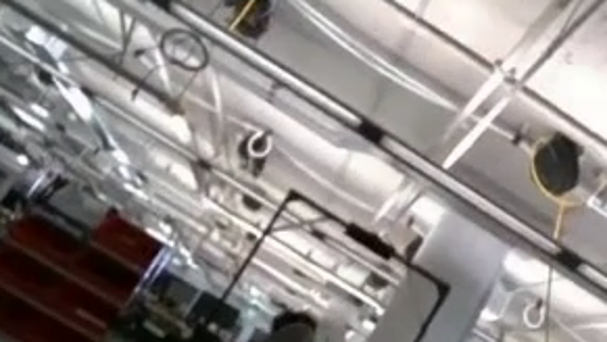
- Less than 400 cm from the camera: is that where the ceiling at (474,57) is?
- yes
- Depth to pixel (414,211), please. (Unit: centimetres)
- 300.3 cm
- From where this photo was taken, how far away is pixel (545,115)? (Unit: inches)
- 80.0 in
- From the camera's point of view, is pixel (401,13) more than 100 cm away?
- yes
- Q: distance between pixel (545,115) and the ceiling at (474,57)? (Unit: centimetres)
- 31.3 cm
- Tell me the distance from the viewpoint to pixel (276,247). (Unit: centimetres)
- 352.9 cm
